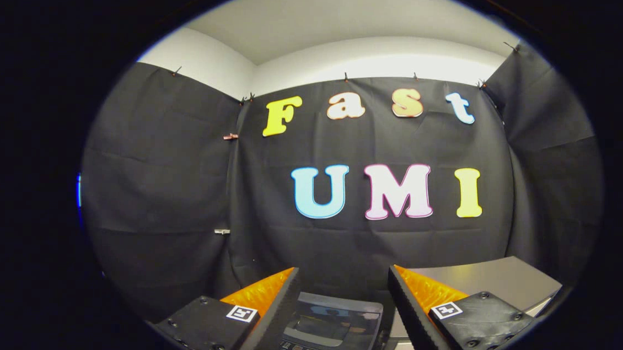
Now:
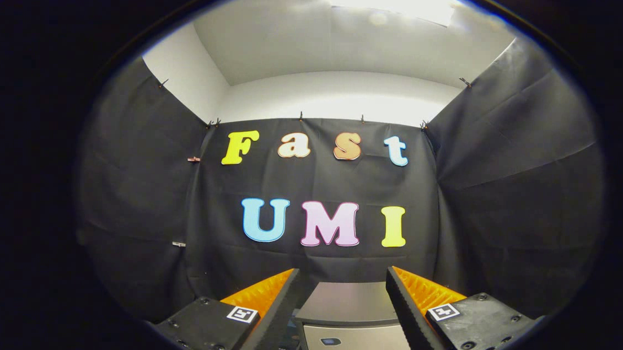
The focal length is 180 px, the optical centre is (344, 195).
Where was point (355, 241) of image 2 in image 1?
[429, 211]
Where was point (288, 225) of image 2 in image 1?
[349, 195]
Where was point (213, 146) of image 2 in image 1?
[251, 119]
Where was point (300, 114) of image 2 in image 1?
[345, 76]
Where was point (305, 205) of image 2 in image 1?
[368, 170]
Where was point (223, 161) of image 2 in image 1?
[265, 132]
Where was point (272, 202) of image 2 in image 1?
[327, 169]
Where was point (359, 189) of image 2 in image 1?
[428, 149]
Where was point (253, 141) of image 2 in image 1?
[296, 107]
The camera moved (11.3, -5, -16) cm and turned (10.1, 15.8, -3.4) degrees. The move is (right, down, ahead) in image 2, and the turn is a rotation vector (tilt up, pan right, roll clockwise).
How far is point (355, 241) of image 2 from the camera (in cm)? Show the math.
Same point in image 1: (429, 211)
Lens distortion: too large to triangulate
Estimated depth ~ 105.4 cm
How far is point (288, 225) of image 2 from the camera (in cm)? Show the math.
Same point in image 1: (349, 195)
Lens distortion: small
Corrected for the turn = (349, 195) rotated by (-10.1, -15.8, 3.4) degrees = (297, 227)
Shift in x = 297 - 288 = 9 px, too small to triangulate
Estimated depth ~ 103.8 cm
